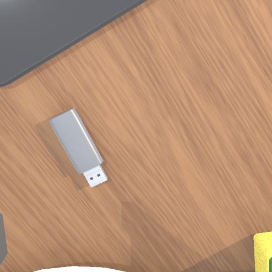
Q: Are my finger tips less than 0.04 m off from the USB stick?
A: no
